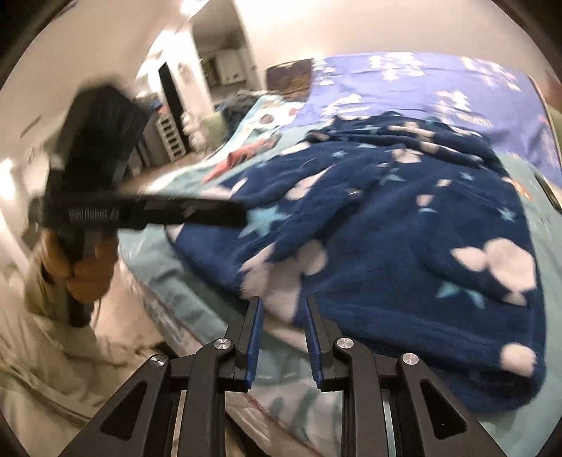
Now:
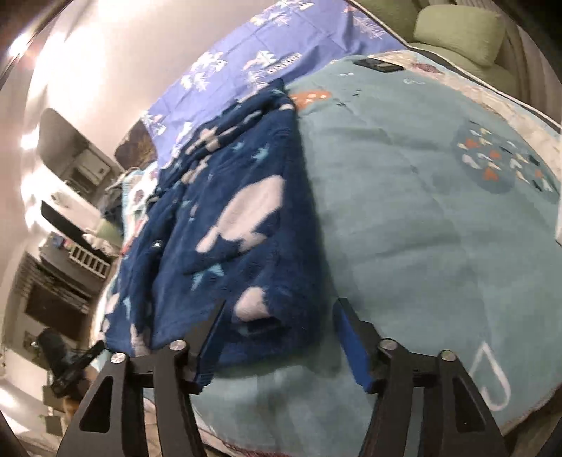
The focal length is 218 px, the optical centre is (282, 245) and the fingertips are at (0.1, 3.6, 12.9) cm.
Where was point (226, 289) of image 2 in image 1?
[485, 326]
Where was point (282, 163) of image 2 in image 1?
[531, 247]
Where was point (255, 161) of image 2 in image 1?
[501, 216]
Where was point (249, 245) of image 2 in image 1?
[513, 301]
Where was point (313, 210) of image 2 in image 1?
[543, 308]
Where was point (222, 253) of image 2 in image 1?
[490, 287]
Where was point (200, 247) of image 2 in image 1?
[458, 257]
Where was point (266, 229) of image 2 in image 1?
[528, 299]
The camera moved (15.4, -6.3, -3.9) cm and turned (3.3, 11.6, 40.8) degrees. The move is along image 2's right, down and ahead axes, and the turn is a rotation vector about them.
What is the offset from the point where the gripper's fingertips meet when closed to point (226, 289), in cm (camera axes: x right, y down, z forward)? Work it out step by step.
In image 1: (485, 326)
Lens distortion: too large to triangulate
Depth by eye ≈ 13.6 cm
Right of the camera ≈ -3.6 cm
Down from the camera ≈ 2.9 cm
Offset = (right, down, depth) - fingertips = (-3.6, 2.9, 13.6) - (0.1, 3.6, 12.9) = (-3.7, -0.7, 0.7) cm
Would closing now pinch that exact spot? maybe
